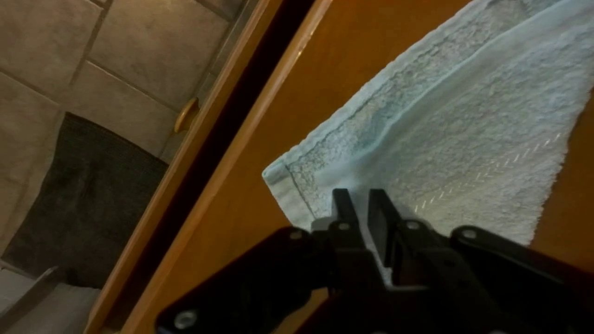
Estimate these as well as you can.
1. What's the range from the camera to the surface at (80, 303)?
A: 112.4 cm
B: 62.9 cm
A
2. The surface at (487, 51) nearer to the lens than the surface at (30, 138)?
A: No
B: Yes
B
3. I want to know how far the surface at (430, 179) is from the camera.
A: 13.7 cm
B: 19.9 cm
B
